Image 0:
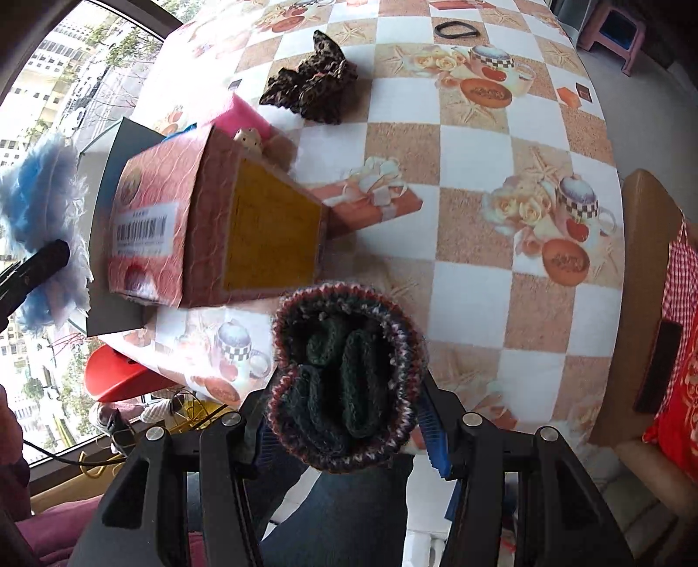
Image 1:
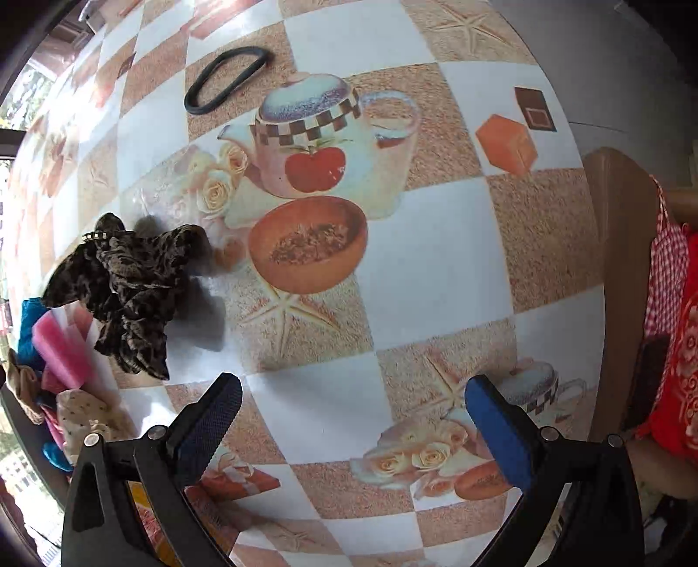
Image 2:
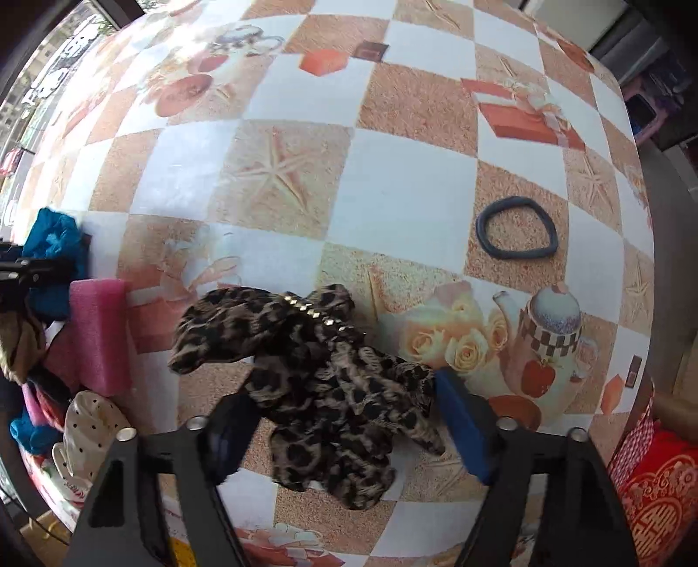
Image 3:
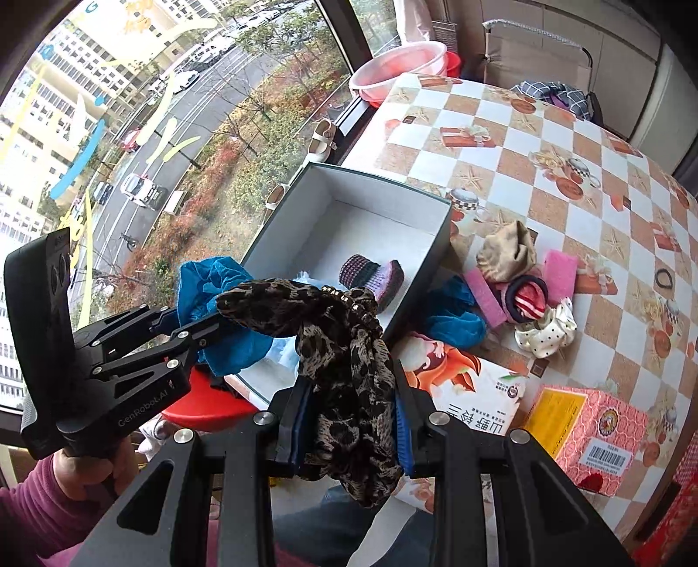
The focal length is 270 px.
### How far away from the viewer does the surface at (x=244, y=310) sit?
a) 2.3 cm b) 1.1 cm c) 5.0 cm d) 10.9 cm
d

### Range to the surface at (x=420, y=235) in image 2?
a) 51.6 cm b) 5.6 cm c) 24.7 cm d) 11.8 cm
d

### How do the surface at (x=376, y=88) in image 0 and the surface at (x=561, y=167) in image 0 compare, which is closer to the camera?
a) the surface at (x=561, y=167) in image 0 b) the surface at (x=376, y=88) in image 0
a

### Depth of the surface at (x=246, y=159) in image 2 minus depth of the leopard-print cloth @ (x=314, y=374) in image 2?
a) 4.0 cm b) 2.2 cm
b

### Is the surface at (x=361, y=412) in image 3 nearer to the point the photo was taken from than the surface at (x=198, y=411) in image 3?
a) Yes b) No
a

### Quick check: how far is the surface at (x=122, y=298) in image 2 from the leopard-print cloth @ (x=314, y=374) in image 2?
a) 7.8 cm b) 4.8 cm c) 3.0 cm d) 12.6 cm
d

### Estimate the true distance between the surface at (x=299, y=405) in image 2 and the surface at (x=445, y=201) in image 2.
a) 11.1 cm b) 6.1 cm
a

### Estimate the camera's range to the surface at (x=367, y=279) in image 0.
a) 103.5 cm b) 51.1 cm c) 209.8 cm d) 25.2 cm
d

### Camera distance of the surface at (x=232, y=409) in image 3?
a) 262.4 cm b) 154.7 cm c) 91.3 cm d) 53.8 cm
d

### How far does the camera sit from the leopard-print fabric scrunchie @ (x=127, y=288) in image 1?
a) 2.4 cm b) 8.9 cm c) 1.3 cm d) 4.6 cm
b

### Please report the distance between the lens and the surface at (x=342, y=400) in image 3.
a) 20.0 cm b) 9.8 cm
b

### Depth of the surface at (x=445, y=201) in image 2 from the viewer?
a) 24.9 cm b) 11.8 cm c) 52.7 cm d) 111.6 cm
b

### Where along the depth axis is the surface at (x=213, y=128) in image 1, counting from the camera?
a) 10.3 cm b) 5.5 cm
a

